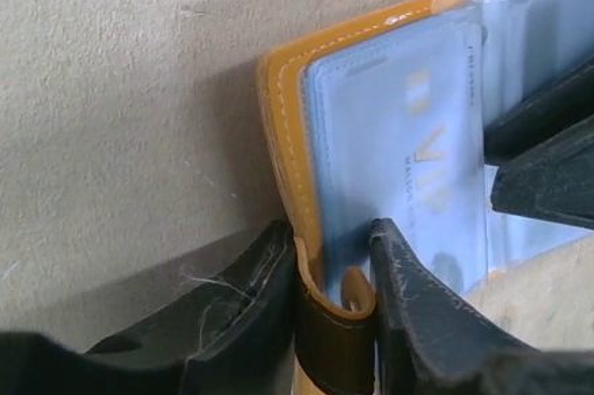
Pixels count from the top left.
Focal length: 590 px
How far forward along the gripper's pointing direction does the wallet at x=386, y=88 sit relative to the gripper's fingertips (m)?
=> Around 0.025 m forward.
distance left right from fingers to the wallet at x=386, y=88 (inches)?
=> My estimate is 0.5 in to the right.
